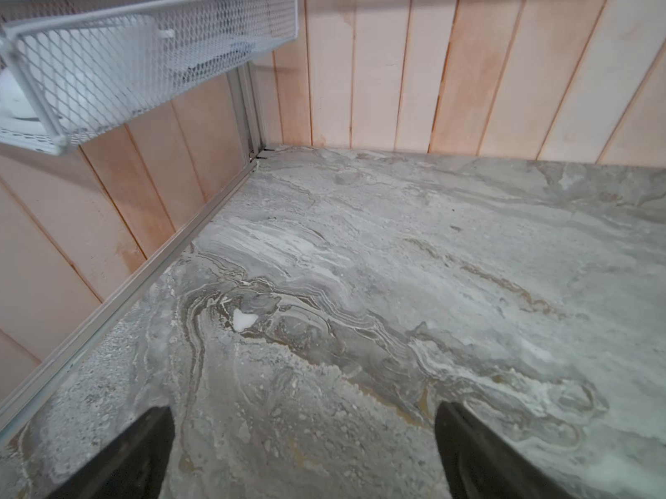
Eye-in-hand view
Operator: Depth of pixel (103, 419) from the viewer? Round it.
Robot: Approximately 16 cm
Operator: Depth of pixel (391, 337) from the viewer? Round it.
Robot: Approximately 20 cm
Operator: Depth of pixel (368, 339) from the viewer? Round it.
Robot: Approximately 20 cm
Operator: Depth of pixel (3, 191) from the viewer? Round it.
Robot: Approximately 19 cm
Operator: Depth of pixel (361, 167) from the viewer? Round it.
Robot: Approximately 38 cm
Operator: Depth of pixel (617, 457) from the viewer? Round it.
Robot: Approximately 15 cm
